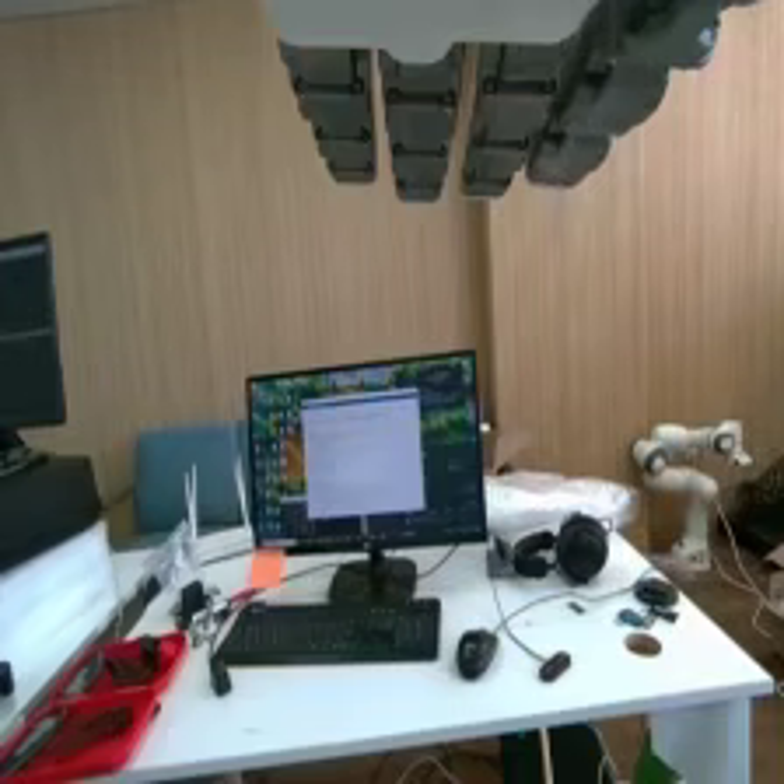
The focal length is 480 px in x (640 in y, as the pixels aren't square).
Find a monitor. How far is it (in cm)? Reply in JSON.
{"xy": [365, 453], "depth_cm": 111.5}
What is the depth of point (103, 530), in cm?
129.5
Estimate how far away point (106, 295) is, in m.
2.824
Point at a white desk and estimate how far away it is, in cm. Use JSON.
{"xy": [351, 719], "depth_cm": 78.1}
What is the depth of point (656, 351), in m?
2.763
